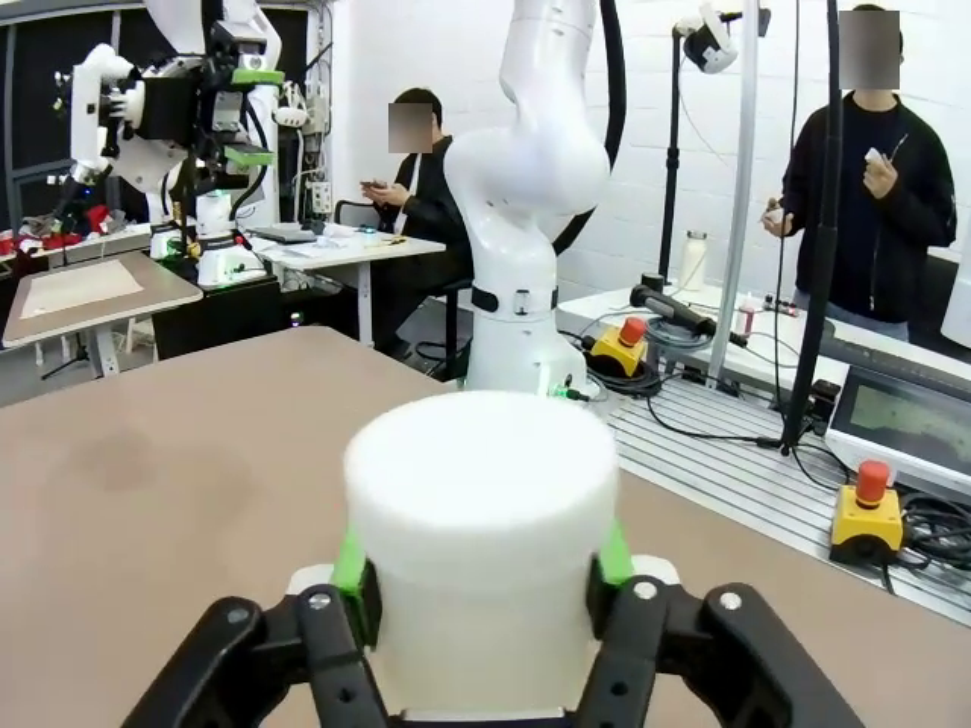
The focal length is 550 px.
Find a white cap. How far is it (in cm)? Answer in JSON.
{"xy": [480, 489], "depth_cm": 11.1}
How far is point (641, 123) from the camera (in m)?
2.361
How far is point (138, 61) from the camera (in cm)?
306.5
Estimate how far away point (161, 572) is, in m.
0.279
